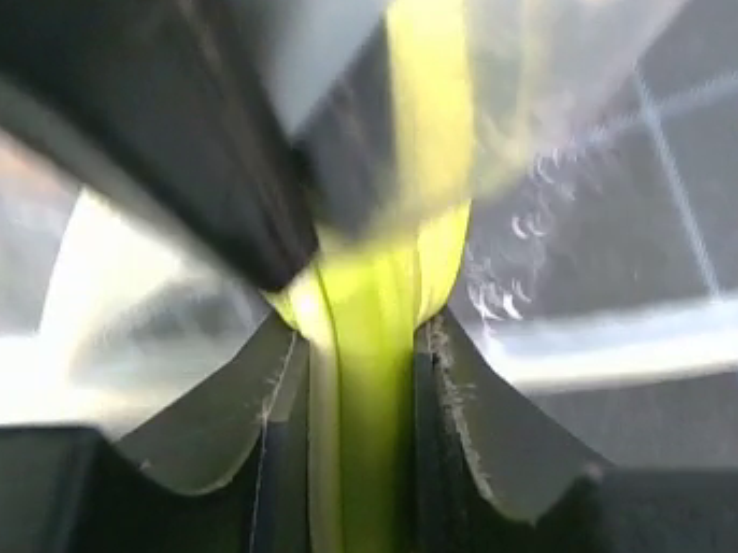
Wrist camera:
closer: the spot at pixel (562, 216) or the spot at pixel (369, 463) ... the spot at pixel (369, 463)
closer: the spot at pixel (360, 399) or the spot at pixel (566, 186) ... the spot at pixel (360, 399)
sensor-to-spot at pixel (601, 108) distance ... 19.7 cm
